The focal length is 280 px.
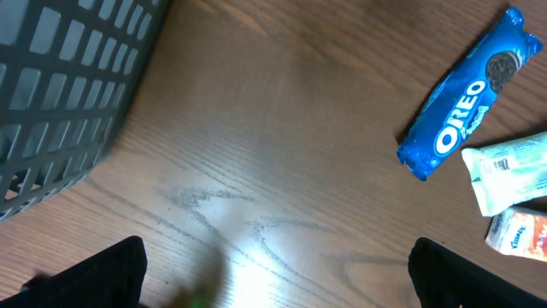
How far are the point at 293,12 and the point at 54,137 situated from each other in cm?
26.0

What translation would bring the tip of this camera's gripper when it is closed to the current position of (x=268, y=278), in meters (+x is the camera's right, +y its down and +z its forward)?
(-0.007, 0.125, 0.260)

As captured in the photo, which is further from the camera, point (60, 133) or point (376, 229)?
point (376, 229)

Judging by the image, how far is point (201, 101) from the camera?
32.5 centimetres

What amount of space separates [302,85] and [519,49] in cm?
22.4

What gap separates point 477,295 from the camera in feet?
0.21

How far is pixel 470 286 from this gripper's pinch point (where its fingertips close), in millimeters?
56

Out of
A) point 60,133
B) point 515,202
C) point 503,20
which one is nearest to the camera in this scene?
point 60,133

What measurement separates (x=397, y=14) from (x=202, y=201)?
1.029 feet

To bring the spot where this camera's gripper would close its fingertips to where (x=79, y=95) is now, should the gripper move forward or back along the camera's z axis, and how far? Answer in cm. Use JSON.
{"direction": "forward", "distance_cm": 11.5}

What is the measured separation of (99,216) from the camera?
1.130 feet

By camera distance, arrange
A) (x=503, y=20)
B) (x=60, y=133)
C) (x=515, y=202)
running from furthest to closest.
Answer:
(x=515, y=202) > (x=503, y=20) > (x=60, y=133)

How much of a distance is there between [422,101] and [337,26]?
133 mm

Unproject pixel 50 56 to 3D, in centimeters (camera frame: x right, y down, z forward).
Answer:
(-13.6, -6.0, 16.7)

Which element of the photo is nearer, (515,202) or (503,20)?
(503,20)

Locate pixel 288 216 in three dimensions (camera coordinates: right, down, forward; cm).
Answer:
(1.6, 7.6, 34.3)

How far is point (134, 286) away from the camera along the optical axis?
9.5 cm

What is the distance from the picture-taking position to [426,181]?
337 millimetres

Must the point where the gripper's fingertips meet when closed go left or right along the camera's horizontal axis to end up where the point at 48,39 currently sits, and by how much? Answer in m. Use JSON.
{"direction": "left", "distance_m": 0.131}

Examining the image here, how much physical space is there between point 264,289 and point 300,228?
0.309 feet

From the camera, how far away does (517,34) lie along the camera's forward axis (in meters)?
0.28

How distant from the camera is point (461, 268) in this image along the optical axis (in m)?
0.07

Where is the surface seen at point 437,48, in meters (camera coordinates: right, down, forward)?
(0.186, -0.122, 0.316)

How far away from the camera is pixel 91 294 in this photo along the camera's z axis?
2.88 inches

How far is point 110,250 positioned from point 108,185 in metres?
0.30

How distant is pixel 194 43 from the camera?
12.44 inches

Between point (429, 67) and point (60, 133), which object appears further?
point (429, 67)
